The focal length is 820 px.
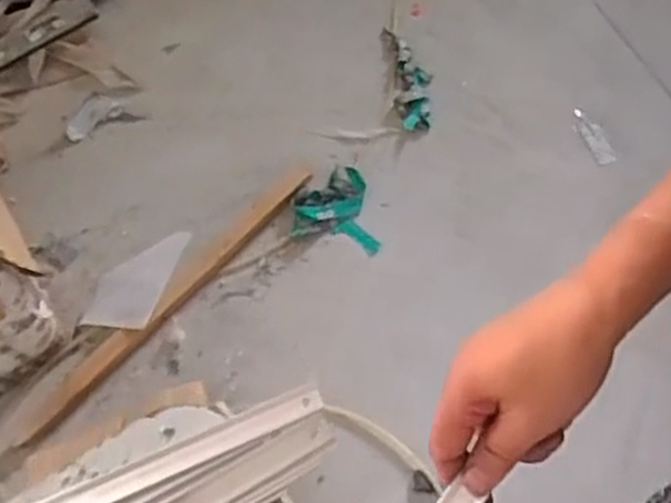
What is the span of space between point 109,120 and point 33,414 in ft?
1.941

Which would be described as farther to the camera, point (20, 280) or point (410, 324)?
point (410, 324)

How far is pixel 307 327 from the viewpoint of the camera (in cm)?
152.2

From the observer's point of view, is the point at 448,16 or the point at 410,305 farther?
the point at 448,16

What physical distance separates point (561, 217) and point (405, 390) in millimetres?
452

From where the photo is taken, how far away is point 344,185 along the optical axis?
1.618 meters

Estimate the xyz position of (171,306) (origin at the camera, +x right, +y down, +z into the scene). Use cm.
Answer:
(-29.5, 9.4, 156.5)

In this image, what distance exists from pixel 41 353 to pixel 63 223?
26.3cm

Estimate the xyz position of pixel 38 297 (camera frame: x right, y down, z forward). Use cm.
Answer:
(-47.8, 6.8, 141.3)

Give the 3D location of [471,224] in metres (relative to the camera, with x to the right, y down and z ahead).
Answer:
(0.272, -0.055, 1.598)

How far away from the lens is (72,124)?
1.718 metres

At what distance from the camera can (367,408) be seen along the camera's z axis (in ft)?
5.020

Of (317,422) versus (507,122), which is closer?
(317,422)

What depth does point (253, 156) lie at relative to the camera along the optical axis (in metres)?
1.652

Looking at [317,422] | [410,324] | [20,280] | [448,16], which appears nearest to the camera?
[317,422]

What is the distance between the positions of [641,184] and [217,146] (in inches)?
34.05

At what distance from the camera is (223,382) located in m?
1.509

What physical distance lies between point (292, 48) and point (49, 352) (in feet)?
2.501

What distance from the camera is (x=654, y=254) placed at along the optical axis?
38.7 centimetres

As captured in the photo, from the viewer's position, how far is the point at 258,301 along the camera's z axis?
1.544 metres

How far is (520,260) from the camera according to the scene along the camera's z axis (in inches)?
61.79

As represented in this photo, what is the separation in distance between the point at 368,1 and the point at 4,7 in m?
0.764

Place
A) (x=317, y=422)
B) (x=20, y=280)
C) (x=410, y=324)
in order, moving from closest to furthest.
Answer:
(x=317, y=422), (x=20, y=280), (x=410, y=324)
